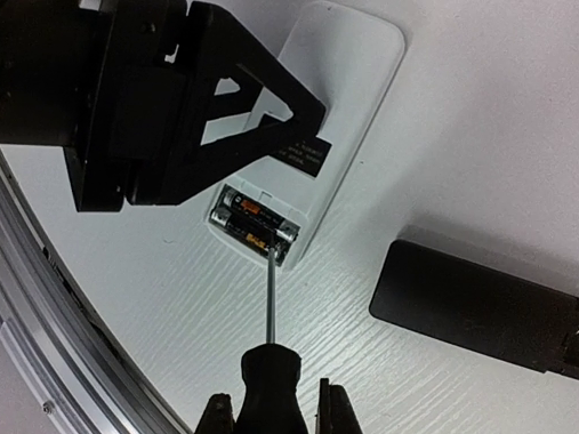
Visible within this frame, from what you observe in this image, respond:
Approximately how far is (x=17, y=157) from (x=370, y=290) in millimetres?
301

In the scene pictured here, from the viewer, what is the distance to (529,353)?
15.0 centimetres

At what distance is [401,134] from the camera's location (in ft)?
0.589

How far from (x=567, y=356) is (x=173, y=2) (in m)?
0.212

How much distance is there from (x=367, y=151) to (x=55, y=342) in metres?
0.260

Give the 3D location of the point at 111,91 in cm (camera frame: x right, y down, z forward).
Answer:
(-4.6, -3.2, 9.0)

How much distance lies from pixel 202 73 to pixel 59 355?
0.251 metres

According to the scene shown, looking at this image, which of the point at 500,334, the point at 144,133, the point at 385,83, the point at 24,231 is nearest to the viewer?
the point at 144,133

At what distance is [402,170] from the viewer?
18.0 centimetres

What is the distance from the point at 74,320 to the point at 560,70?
0.341 m

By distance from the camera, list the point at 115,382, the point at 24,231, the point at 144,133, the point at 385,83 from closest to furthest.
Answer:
the point at 144,133, the point at 385,83, the point at 115,382, the point at 24,231

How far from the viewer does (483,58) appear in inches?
6.46

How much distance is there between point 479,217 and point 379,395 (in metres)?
0.102

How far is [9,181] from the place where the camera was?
0.285m

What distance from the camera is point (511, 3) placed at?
15.7 centimetres

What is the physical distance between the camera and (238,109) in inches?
7.47

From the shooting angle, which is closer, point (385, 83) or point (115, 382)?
point (385, 83)

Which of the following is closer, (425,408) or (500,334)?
(500,334)

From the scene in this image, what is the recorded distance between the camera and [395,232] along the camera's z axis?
0.182 metres

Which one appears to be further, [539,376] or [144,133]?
[539,376]

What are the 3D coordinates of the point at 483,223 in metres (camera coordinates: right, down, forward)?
(0.090, 0.003, 0.168)

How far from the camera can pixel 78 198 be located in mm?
103

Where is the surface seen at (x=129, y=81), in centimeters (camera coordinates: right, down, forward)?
(-4.1, -3.5, 9.2)
